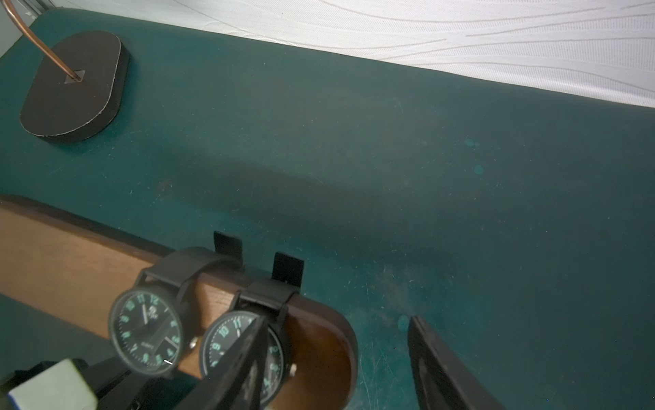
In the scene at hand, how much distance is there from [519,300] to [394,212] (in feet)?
0.548

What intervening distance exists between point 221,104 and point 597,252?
563 mm

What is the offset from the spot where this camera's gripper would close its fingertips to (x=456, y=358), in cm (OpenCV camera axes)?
(3.7, -0.5, -2.5)

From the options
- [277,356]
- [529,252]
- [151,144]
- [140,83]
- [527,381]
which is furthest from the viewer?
[140,83]

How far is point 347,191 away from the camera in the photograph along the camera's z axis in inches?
12.43

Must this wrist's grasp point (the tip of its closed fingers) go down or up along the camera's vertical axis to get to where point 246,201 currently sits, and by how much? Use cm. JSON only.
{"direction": "up", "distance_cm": 4.8}

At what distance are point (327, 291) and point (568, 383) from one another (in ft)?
0.848

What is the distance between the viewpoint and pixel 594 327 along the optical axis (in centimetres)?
25.3

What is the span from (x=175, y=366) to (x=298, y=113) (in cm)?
33.2

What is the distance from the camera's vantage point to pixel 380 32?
15.36 inches

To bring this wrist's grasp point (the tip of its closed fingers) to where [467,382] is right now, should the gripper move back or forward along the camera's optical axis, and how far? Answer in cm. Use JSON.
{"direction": "back", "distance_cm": 3.2}

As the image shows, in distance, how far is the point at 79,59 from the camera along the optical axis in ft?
1.273

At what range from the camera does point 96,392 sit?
0.124m

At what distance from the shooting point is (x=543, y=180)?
1.064 feet

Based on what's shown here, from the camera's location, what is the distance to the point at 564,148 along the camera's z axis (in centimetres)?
34.5

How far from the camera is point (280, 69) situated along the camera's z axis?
40.9 centimetres

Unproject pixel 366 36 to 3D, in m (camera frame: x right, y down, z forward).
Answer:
(0.055, -0.265, 0.401)

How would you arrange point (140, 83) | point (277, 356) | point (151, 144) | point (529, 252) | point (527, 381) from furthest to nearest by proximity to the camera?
point (140, 83) > point (151, 144) > point (529, 252) > point (527, 381) > point (277, 356)

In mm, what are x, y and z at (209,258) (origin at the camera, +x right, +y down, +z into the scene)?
(-70, 30, 128)

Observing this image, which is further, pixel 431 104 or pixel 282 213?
pixel 431 104

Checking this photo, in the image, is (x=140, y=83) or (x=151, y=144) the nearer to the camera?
(x=151, y=144)

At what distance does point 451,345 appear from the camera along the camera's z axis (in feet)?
0.805

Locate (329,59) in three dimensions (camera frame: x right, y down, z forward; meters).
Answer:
(-0.011, -0.238, 0.418)

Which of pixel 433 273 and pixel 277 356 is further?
pixel 433 273

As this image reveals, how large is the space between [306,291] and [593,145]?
0.469 meters

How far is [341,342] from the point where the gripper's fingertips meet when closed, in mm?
16

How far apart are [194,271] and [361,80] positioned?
38.0 centimetres
